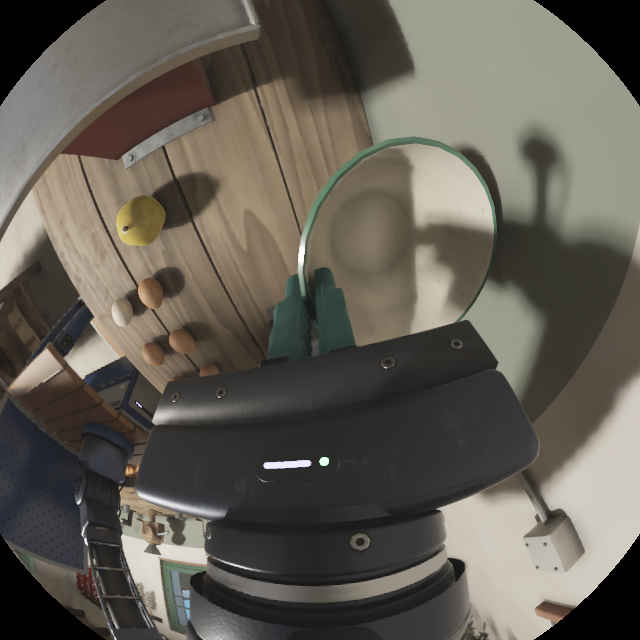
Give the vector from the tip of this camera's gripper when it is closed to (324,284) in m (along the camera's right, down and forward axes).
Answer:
(0.008, 0.004, -0.025)

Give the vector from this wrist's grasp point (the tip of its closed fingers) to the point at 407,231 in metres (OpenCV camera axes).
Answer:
(0.085, -0.057, 0.039)

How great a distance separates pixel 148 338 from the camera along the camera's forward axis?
0.376 metres

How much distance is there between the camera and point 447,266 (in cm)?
18.0

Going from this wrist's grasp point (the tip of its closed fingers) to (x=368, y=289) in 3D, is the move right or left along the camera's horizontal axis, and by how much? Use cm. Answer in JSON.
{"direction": "right", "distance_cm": 4.8}

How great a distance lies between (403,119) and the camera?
0.627 ft

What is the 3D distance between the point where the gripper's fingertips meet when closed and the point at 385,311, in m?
0.081

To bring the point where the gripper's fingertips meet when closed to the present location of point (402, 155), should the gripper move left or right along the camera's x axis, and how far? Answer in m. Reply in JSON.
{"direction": "right", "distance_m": 0.056}

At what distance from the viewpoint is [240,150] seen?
25.0 cm

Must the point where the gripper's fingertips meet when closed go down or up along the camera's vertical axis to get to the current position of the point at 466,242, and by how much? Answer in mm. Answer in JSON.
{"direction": "up", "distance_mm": 39}

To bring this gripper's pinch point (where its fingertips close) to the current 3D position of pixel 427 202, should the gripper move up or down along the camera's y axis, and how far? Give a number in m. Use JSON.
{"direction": "up", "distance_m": 0.073}

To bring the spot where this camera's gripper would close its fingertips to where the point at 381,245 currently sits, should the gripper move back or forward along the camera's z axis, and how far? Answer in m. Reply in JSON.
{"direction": "forward", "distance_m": 0.042}

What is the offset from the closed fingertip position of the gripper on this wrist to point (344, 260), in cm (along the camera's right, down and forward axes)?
(2.6, -2.7, 4.2)

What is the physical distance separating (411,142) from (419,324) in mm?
140

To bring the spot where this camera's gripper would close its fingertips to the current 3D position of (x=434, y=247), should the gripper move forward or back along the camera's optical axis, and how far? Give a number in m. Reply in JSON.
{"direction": "forward", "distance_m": 0.033}

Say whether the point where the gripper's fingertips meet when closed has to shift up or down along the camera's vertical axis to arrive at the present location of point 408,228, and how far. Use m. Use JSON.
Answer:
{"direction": "up", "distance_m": 0.059}

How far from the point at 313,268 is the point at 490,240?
137 millimetres

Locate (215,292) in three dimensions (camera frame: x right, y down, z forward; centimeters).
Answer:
(-17.7, -4.7, 36.5)

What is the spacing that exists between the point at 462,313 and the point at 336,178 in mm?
144

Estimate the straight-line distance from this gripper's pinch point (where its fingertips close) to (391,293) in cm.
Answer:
8.7
